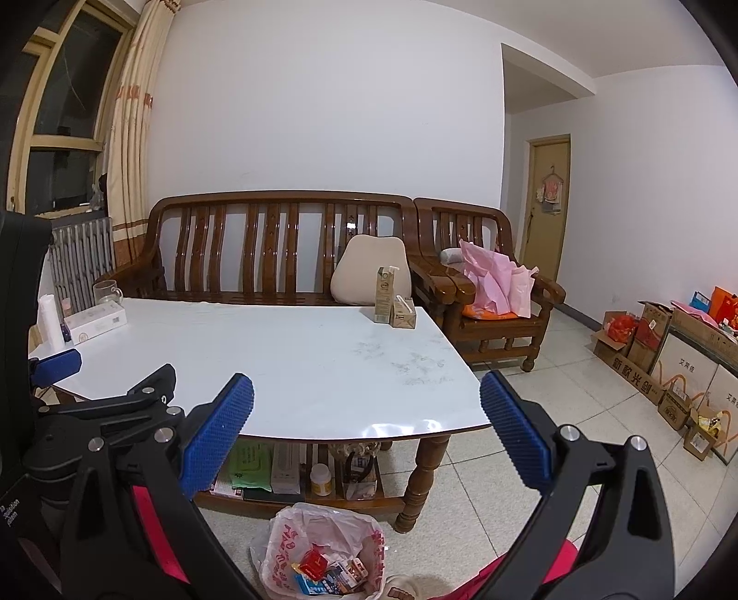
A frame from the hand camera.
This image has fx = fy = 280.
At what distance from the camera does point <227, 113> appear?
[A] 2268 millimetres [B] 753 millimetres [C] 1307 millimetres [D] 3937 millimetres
C

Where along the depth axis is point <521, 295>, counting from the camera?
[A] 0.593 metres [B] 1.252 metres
B

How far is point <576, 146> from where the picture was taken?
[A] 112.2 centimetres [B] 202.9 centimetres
B

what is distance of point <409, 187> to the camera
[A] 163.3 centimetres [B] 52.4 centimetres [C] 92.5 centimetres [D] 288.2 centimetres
A

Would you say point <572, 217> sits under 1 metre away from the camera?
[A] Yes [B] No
B

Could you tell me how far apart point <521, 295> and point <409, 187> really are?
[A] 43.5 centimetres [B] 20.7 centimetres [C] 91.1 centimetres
C

